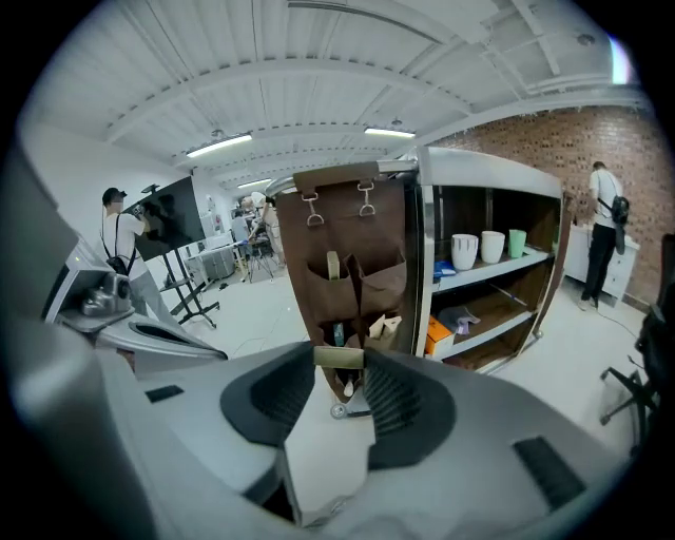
How far apart, point to point, are the surface at (x=264, y=237) and the surface at (x=485, y=243)?
Options: 319.4 centimetres | 521.8 centimetres
319.4 centimetres
depth check: the surface at (x=299, y=267) beyond the surface at (x=296, y=130)?
Options: No | Yes
No
What's the camera depth reading for the surface at (x=418, y=328)?
Options: 20.5 centimetres | 70.9 centimetres | 131.9 centimetres | 38.2 centimetres
38.2 centimetres
Who's farther from the camera here, the surface at (x=486, y=283) or the surface at (x=410, y=266)?
Options: the surface at (x=486, y=283) | the surface at (x=410, y=266)
the surface at (x=486, y=283)
